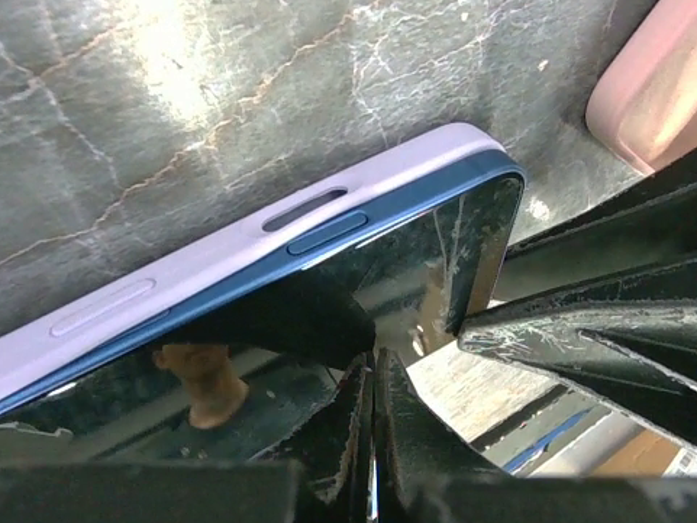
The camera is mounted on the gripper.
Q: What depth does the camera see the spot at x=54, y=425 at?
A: 9.8 centimeters, roughly.
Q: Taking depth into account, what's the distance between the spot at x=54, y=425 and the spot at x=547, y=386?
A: I get 28.4 centimeters.
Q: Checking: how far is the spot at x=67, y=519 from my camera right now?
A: 3.2 centimeters, roughly.
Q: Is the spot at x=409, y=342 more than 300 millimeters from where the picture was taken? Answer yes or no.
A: no
